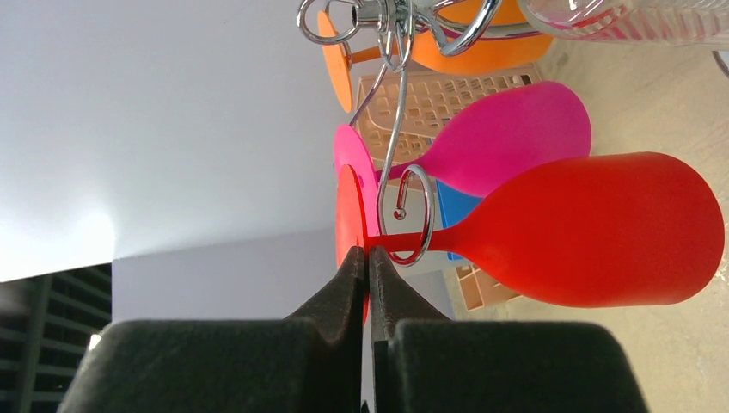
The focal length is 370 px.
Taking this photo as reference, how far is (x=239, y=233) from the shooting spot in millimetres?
1025

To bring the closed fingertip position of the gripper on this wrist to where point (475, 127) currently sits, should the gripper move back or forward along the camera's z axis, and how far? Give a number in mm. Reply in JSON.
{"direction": "forward", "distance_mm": 136}

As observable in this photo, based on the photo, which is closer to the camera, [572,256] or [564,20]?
[564,20]

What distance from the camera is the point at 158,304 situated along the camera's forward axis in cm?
100.6

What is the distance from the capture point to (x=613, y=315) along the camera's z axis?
0.485 metres

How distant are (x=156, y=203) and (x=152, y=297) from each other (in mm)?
370

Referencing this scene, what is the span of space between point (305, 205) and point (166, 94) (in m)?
0.471

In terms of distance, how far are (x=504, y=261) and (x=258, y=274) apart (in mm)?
989

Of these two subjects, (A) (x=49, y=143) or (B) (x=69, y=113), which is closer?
(B) (x=69, y=113)

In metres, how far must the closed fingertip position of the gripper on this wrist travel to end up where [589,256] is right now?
0.096

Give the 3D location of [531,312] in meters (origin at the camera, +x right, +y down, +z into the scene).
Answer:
(0.288, 0.180, 0.668)

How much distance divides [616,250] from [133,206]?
85.6cm

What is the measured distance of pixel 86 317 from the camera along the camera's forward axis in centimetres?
245.3

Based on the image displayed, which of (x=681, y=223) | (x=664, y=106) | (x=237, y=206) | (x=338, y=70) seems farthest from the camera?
(x=237, y=206)

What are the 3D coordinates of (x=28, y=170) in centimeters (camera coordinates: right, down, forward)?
(-55.2, -6.7, 59.4)

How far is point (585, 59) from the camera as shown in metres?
0.469

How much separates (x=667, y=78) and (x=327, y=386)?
0.474 metres

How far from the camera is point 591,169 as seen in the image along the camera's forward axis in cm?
17.0

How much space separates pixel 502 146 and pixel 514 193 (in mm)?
118

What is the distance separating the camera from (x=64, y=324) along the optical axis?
2279mm

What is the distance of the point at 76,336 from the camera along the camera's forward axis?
2372 mm

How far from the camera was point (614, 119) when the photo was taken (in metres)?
0.440

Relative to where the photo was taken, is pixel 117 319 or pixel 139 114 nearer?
pixel 139 114

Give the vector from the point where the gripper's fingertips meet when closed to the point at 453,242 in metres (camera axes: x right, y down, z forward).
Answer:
(0.039, -0.002, 0.023)

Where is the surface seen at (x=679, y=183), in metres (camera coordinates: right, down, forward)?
(0.137, -0.013, 0.164)

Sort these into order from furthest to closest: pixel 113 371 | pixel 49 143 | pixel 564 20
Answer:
1. pixel 49 143
2. pixel 564 20
3. pixel 113 371

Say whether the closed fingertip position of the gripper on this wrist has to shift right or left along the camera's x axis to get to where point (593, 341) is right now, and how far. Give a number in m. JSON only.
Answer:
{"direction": "right", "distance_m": 0.021}
